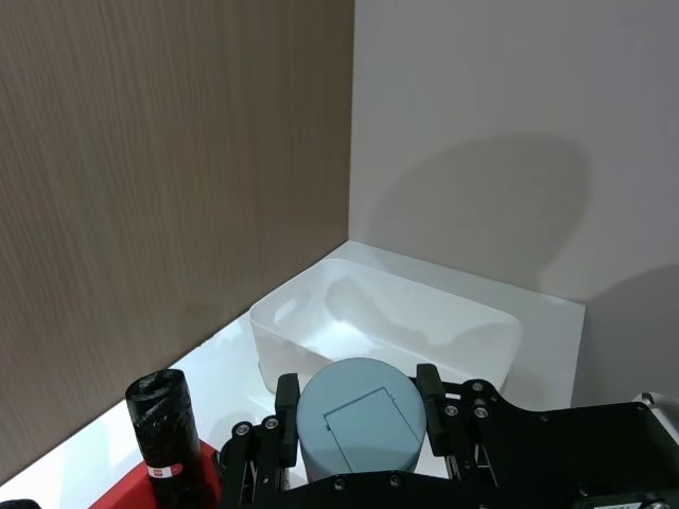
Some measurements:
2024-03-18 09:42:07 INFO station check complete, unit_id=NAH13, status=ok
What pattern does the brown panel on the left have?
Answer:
It has a fine, streaky wood-grain pattern.
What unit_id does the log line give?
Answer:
The log line gives the unit_id as NAH13.
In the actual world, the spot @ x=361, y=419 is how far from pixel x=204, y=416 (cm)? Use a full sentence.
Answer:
The direct distance between the spot @ x=361, y=419 and pixel x=204, y=416 works out to 42.2 centimetres.
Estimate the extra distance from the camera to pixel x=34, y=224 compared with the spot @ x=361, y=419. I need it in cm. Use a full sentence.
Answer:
Along the optical axis, pixel x=34, y=224 is offset behind the spot @ x=361, y=419 by 23.3 centimetres.
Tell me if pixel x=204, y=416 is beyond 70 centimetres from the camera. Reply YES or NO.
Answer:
NO
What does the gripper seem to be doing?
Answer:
It seems to be moving a round object into or out of a white bin.
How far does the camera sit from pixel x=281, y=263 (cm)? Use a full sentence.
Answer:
The range from the camera to pixel x=281, y=263 is 76.6 centimetres.
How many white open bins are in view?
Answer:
There is one white open bin.
